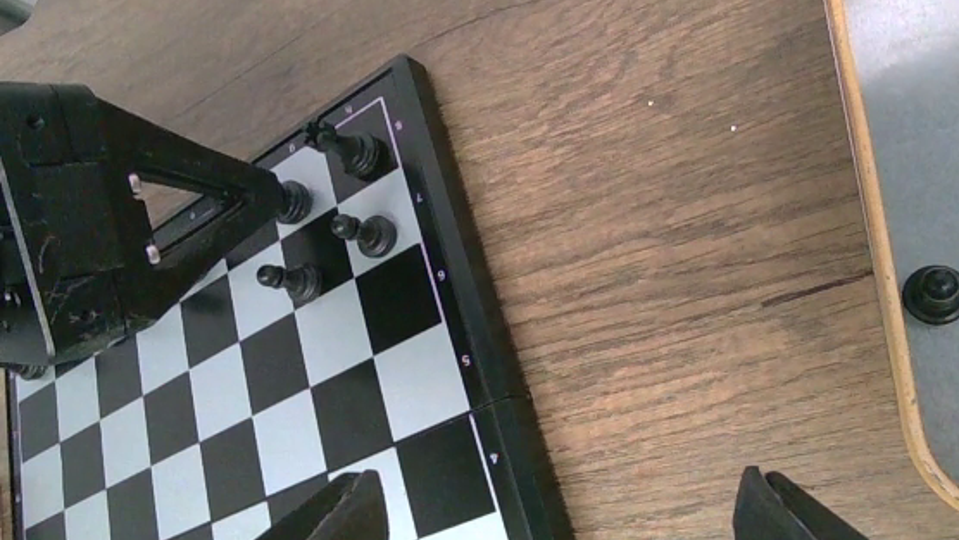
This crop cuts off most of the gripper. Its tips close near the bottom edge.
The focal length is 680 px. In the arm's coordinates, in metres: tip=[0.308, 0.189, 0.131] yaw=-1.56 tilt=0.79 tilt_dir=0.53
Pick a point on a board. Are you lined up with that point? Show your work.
Board: pixel (162, 449)
Spot straight below the gripper: (740, 470)
Error right in the picture ≈ -0.236 m
Error up in the picture ≈ 0.002 m
Picture right, in the arm's axes = (cos(yaw), sin(yaw)) = (cos(-1.56), sin(-1.56)) = (0.011, -1.000)
Picture up, in the arm's axes = (-sin(yaw), cos(yaw)) = (1.000, 0.011)
Move = error right × picture right + error up × picture up = -0.236 × (0.011, -1.000) + 0.002 × (1.000, 0.011) = (-0.001, 0.236) m
Target = tip + move = (0.308, 0.189) + (-0.001, 0.236) = (0.307, 0.425) m
Length of the move = √((-0.001)² + 0.236²) = 0.236 m
Lined up (within 0.02 m)? 0.236 ≥ 0.02, so no
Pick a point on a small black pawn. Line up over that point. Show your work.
Small black pawn: pixel (300, 282)
Spot straight below the gripper: (740, 470)
Error right in the picture ≈ -0.152 m
Error up in the picture ≈ 0.065 m
Picture right, in the arm's axes = (cos(yaw), sin(yaw)) = (cos(-1.56), sin(-1.56)) = (0.011, -1.000)
Picture up, in the arm's axes = (-sin(yaw), cos(yaw)) = (1.000, 0.011)
Move = error right × picture right + error up × picture up = -0.152 × (0.011, -1.000) + 0.065 × (1.000, 0.011) = (0.063, 0.153) m
Target = tip + move = (0.308, 0.189) + (0.063, 0.153) = (0.371, 0.342) m
Length of the move = √(0.063² + 0.153²) = 0.165 m
Already lined up (within 0.02 m)? 0.165 ≥ 0.02, so no
